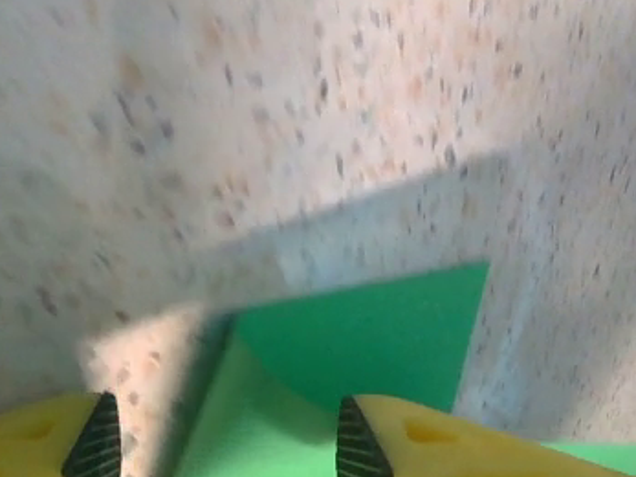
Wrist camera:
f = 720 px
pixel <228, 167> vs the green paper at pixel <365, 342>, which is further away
The green paper at pixel <365, 342>.
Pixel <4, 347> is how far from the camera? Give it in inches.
About 3 inches.
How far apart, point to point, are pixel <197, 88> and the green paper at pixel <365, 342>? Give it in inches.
About 3 inches.
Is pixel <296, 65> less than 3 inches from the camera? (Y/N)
N.
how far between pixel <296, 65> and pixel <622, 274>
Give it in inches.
About 8 inches.
